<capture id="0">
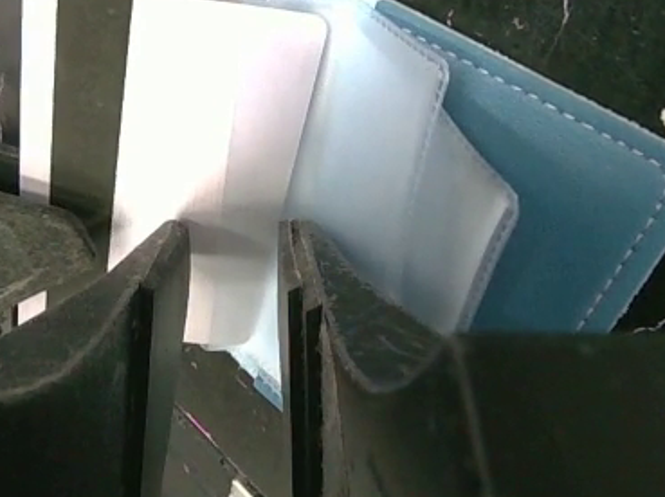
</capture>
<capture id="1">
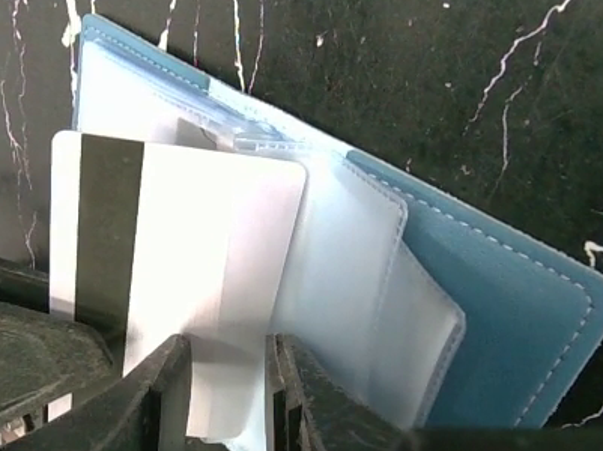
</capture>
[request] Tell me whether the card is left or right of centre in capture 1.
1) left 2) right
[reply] 1) left
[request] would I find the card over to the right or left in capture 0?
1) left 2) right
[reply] 1) left
